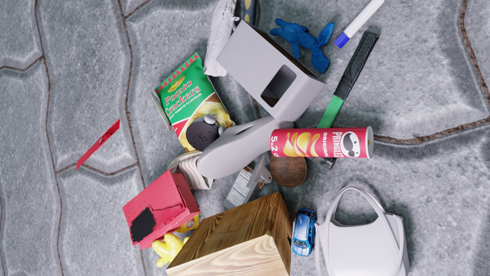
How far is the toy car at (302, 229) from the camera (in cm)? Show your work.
Endpoints: (307, 208), (301, 256)
Physical size ≈ 11.9 cm
Size in the image = √((307 − 301)² + (256 − 208)²) = 48 px
Focal length ≈ 350 px
Depth = focal length × physical size / size in the image = 350 × 11.9 / 48 = 86.8 cm
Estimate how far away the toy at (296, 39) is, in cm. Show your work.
Endpoints: (269, 31), (332, 31)
Physical size ≈ 15.0 cm
Size in the image = 332 − 269 = 63 px
Depth = focal length × physical size / size in the image = 350 × 15.0 / 63 = 83.3 cm
